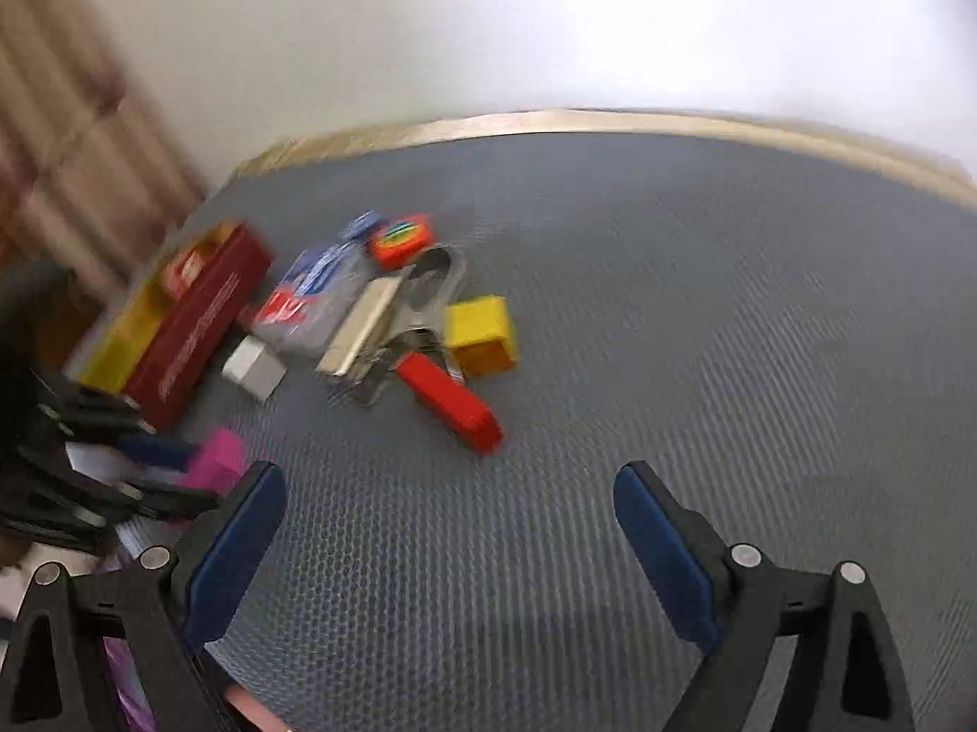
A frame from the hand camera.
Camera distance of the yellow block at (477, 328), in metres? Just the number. 0.224
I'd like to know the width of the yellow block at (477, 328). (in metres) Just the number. 0.034
